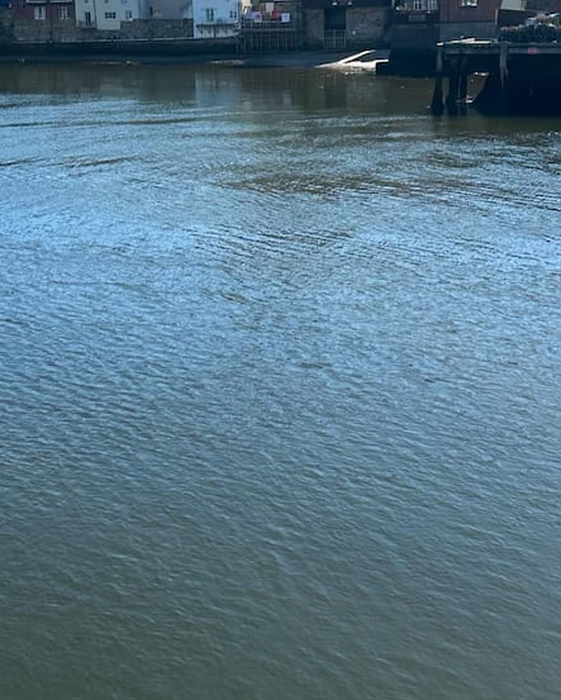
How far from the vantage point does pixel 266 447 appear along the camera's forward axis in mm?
15273

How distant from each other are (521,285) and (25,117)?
140 ft

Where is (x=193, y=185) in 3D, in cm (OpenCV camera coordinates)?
(-317, -597, 3635)

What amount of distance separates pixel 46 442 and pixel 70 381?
2435 millimetres

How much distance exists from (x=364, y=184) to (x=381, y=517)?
23721mm

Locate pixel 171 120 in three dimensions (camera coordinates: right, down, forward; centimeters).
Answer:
(-600, -1259, 5476)

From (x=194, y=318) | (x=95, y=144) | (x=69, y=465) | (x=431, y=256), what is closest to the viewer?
(x=69, y=465)

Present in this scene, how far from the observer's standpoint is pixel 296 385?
17.5 meters

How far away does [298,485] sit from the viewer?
14.1 m

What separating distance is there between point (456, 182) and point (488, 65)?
23.8m

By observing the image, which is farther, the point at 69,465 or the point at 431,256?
the point at 431,256

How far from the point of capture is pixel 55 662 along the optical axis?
426 inches

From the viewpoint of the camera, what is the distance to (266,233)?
28.8 metres

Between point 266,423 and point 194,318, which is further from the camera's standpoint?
point 194,318

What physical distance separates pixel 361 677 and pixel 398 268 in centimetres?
1511

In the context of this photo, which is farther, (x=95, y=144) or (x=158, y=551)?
(x=95, y=144)

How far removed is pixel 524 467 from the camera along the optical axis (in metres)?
14.4

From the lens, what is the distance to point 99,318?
21.4 metres

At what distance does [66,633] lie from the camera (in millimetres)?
11279

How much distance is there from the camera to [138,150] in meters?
45.0

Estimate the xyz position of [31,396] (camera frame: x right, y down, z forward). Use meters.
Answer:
(-4.18, 0.75, 17.32)

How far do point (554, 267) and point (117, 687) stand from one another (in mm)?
16830

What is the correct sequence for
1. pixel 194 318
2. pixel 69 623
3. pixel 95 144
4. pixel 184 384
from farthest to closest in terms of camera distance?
pixel 95 144
pixel 194 318
pixel 184 384
pixel 69 623
